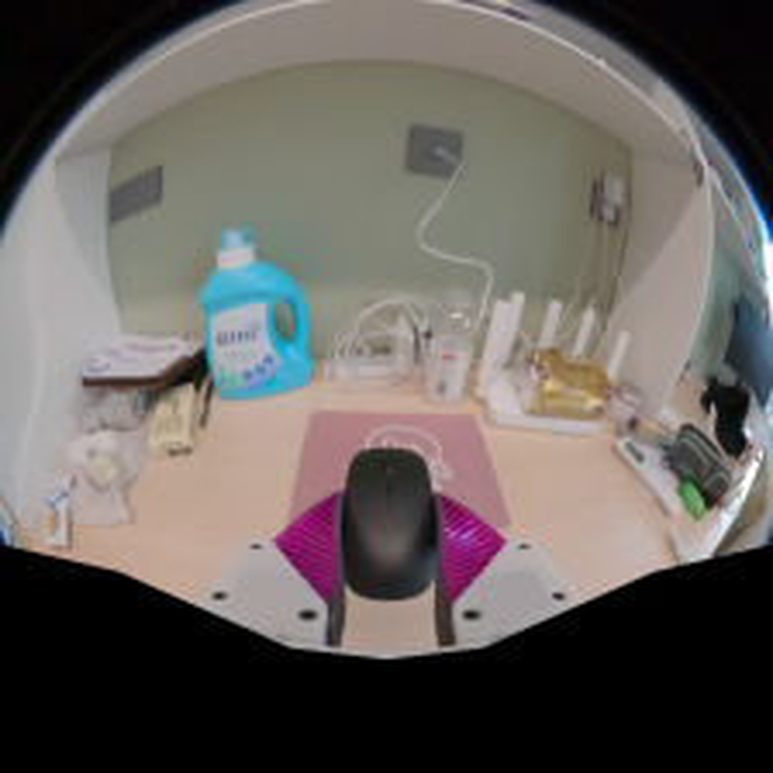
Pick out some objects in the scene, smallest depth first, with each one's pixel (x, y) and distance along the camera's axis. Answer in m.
- pink mouse pad: [457, 457], 0.405 m
- gold snack package: [553, 384], 0.420 m
- clear plastic bottle: [450, 353], 0.433 m
- blue detergent bottle: [246, 357], 0.434 m
- white wifi router: [505, 388], 0.492 m
- white power strip: [374, 364], 0.541 m

